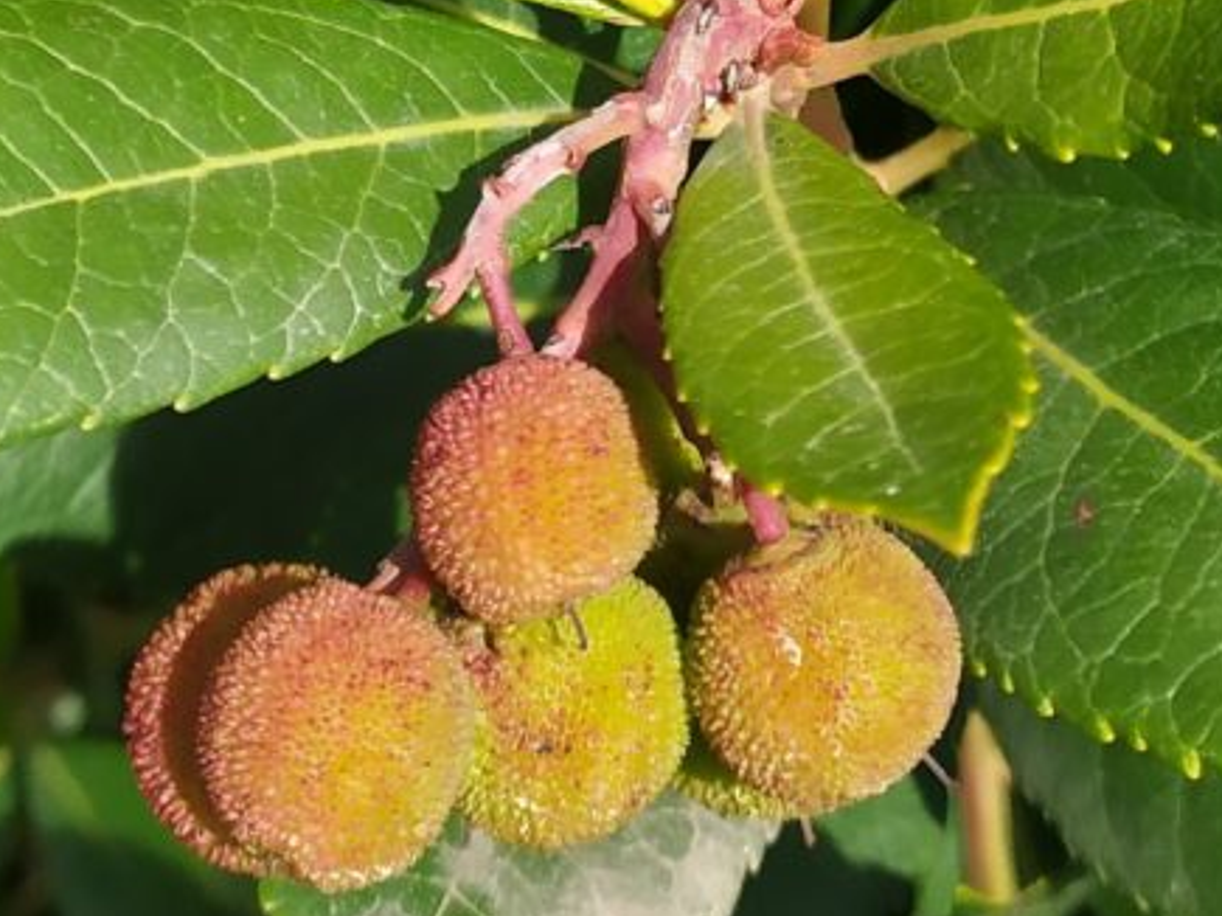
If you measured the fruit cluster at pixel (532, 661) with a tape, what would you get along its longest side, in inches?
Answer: 2.2
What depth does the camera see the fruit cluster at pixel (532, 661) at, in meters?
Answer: 0.277
